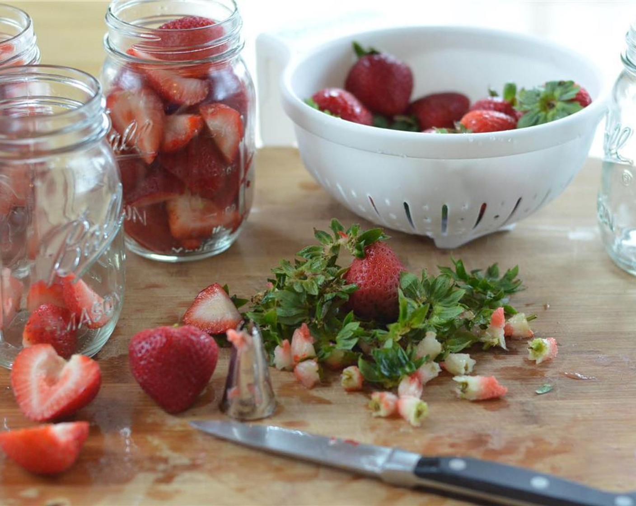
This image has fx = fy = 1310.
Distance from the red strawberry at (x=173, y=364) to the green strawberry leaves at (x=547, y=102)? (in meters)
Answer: Best guess: 0.266 m.
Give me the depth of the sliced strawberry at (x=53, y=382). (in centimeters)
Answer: The sliced strawberry at (x=53, y=382) sits about 59.8 cm away.
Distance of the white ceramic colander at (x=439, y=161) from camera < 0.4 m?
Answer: No
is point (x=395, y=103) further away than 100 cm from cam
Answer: No
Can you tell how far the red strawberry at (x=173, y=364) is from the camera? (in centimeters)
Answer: I'd estimate 59.6 cm.
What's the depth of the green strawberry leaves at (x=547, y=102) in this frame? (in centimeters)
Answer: 72.2 cm, roughly.
